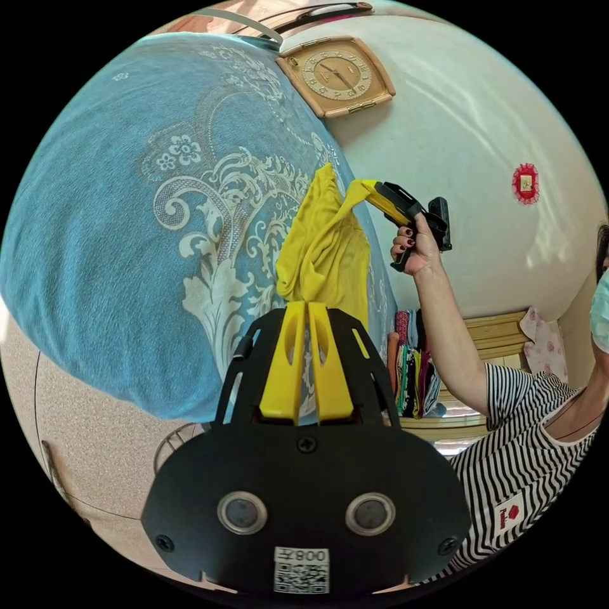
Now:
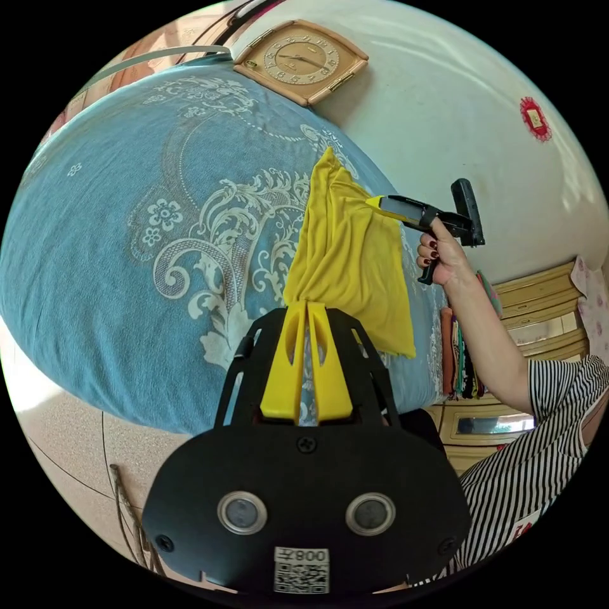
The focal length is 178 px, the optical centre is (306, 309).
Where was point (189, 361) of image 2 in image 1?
[165, 301]
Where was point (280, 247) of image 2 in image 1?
[275, 225]
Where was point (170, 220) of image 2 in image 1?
[189, 157]
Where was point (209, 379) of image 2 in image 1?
[181, 329]
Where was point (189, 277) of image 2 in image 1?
[190, 215]
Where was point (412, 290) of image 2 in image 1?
[370, 308]
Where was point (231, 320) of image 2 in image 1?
[220, 273]
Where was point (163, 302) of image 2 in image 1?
[155, 227]
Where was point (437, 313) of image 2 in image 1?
[385, 335]
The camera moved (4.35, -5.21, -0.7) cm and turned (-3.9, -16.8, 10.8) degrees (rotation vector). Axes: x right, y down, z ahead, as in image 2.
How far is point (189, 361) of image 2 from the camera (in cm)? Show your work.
Match in image 1: (165, 301)
Lens distortion: too large to triangulate
Depth by eye ~ 15.9 cm
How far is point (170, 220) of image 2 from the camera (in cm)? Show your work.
Match in image 1: (189, 157)
Lens distortion: too large to triangulate
Depth by eye ~ 16.9 cm
